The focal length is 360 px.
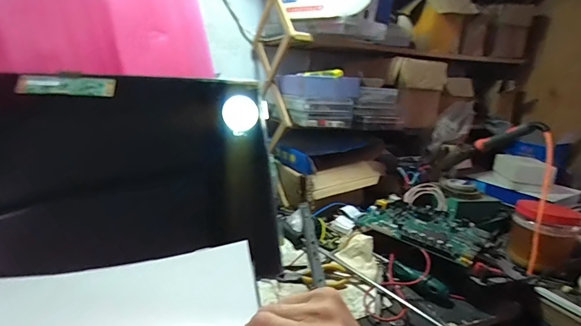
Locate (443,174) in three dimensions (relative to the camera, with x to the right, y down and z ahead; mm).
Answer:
(345, 25, 815)

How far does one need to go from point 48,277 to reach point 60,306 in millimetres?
47

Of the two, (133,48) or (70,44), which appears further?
(133,48)

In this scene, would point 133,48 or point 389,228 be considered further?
point 133,48

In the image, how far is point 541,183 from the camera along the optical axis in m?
0.786

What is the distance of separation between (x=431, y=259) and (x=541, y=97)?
32.57 inches

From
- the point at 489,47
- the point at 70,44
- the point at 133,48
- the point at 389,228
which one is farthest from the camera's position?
the point at 489,47

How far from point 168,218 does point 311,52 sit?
1.956 ft

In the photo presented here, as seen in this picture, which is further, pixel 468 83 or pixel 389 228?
pixel 468 83

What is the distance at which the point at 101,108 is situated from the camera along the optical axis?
2.894ft

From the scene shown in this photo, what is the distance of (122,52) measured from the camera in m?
0.763

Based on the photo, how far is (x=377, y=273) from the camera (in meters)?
0.558

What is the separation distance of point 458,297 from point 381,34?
1.638 feet

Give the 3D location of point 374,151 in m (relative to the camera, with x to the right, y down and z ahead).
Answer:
(0.198, -0.026, 0.850)

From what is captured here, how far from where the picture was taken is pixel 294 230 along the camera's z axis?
2.240 ft

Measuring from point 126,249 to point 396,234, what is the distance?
0.705 m

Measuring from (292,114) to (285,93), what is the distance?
63 mm

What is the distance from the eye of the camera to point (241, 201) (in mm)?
1028

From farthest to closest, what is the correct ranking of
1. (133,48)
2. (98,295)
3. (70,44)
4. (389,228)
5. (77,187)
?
(77,187) → (133,48) → (70,44) → (389,228) → (98,295)

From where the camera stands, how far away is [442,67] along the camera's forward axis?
84.0 centimetres

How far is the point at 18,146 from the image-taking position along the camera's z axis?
837 millimetres

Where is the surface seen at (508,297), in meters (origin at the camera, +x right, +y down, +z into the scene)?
(0.323, 0.200, 0.535)

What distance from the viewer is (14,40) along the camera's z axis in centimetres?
63.8
